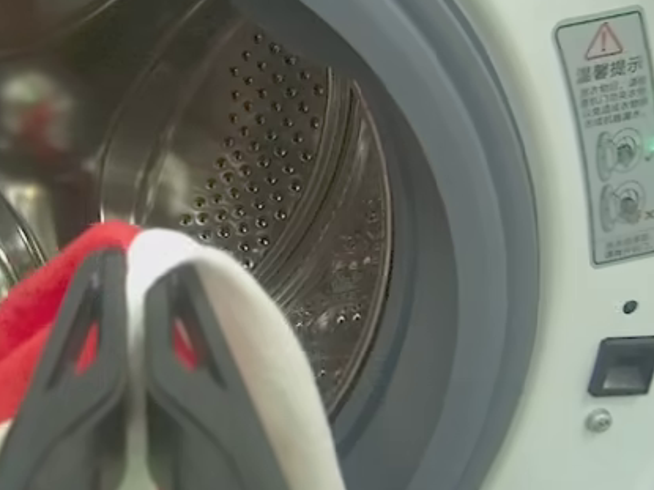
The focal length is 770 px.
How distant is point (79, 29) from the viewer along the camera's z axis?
1.525ft

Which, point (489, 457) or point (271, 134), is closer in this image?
point (489, 457)

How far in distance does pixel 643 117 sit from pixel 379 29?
3.46 inches

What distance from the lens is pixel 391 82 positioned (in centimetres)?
21.5

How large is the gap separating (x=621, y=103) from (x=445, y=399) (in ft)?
0.340

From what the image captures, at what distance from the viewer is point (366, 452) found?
12.25 inches

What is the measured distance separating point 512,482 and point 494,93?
142mm

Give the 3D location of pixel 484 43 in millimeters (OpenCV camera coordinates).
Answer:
(41, -54, 221)

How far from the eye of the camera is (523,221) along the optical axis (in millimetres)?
246

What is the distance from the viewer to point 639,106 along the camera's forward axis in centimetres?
24.4

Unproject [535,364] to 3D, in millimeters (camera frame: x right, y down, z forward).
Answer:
(65, 39, 275)

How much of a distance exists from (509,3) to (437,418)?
0.431 ft

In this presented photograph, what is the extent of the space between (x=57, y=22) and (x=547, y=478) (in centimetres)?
36.3

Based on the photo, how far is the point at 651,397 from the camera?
0.962 feet

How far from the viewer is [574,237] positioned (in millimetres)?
257

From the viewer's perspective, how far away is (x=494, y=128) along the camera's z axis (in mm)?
230

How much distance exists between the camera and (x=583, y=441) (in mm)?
293

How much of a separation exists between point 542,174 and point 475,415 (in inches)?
3.17

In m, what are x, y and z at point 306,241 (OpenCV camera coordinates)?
(-0.018, -0.002, 0.622)
